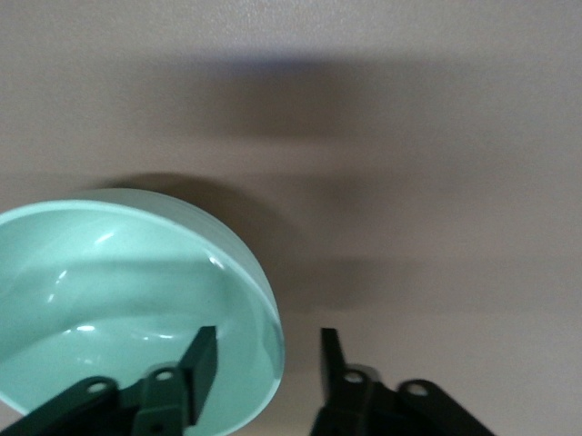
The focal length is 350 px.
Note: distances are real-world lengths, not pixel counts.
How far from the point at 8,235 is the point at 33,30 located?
82mm

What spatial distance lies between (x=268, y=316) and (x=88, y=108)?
0.391 feet

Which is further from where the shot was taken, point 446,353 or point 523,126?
point 446,353

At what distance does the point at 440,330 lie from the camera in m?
0.209

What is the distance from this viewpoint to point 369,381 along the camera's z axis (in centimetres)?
11.3

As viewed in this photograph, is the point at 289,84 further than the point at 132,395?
Yes

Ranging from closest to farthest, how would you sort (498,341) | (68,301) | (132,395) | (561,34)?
1. (132,395)
2. (561,34)
3. (68,301)
4. (498,341)

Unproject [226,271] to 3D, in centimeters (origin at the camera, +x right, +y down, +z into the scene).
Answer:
(-3.4, 2.7, 18.0)

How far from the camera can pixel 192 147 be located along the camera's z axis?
16.0cm

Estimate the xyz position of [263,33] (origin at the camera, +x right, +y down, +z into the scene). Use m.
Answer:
(-0.012, -0.074, 0.139)

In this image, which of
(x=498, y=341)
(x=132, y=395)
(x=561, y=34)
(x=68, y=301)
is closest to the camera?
(x=132, y=395)

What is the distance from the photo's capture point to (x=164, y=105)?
15.1 centimetres

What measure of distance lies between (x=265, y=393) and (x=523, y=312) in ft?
0.508

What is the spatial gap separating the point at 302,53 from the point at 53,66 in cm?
10.3

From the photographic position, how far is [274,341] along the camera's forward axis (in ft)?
0.486

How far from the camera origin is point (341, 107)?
151 mm

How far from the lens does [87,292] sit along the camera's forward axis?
17.6cm

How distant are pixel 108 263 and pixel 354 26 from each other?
0.157m

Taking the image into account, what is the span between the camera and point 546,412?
0.244 meters

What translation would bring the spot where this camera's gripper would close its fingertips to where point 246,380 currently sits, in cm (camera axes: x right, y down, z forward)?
(-1.2, 1.8, 0.6)

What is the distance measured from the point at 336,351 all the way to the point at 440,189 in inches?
3.59

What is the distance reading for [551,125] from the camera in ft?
0.505

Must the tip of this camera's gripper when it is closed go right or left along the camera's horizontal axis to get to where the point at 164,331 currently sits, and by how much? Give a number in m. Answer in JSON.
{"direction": "left", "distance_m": 0.060}

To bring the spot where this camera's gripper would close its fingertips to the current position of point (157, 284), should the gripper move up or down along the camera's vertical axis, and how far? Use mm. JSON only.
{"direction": "up", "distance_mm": 25}

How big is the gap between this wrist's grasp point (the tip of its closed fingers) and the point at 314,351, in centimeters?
6.3

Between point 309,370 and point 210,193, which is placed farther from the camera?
point 309,370

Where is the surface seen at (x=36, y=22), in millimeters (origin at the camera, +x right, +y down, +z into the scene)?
(-101, -78, 137)
